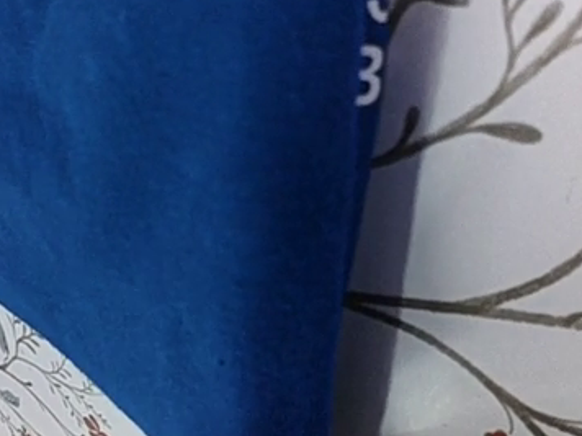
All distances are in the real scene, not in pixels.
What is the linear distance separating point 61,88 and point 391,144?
0.057m

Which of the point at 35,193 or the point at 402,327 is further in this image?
the point at 35,193

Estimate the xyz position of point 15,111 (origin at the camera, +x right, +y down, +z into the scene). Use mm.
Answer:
(-58, -23, 107)

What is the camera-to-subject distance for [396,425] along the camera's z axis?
8.1 cm

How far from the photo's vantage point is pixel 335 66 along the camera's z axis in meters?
0.062

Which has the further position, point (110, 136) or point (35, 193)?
point (35, 193)

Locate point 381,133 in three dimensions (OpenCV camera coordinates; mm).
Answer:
(11, -10, 68)

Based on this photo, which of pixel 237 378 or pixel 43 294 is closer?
pixel 237 378

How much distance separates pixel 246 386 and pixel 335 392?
0.049 feet

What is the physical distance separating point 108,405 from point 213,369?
7.5 centimetres

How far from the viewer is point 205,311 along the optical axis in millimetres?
83

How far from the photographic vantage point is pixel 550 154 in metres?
0.056

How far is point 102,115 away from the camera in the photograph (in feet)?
0.272

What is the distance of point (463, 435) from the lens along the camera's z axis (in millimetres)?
74

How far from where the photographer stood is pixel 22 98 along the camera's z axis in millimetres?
103

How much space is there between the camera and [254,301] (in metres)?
0.076

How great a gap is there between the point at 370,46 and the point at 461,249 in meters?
0.027

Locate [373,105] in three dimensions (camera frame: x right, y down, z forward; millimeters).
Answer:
(10, -13, 65)

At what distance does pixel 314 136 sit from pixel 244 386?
41 millimetres

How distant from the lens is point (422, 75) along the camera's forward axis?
6.2cm

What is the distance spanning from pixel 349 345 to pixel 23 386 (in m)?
0.164
